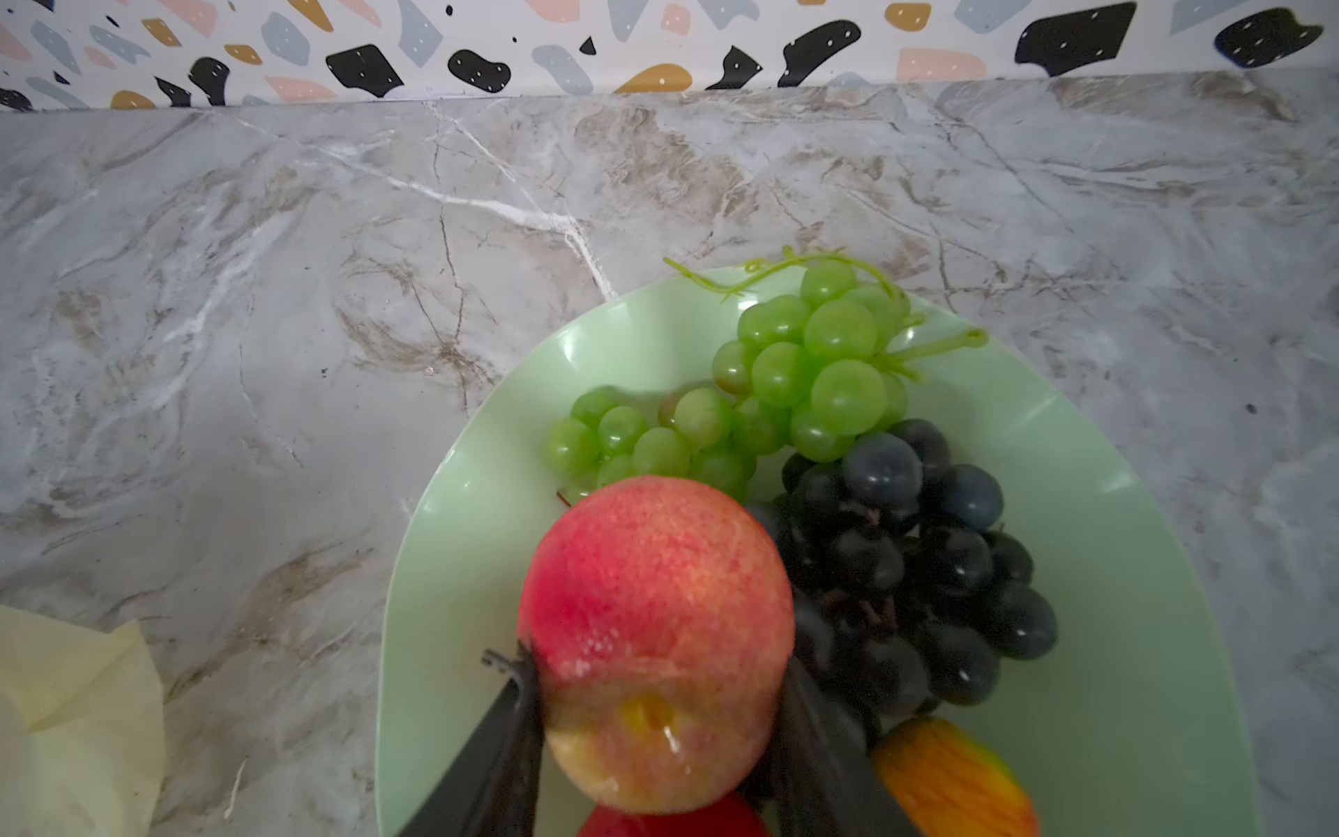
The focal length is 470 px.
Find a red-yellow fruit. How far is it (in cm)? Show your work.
Pixel: (657, 617)
Edges: (539, 676), (792, 610)
Span in the image = √((792 − 539)² + (676 − 610)²) = 261 px
Actual span ≈ 4.8 cm
Distance = focal length × actual span / span in the image = 470 × 4.8 / 261 = 8.6 cm
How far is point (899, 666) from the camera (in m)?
0.107
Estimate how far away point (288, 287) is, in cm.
29.3
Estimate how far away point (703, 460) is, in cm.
14.4
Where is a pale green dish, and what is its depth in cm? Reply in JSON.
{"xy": [1113, 722], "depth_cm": 12.2}
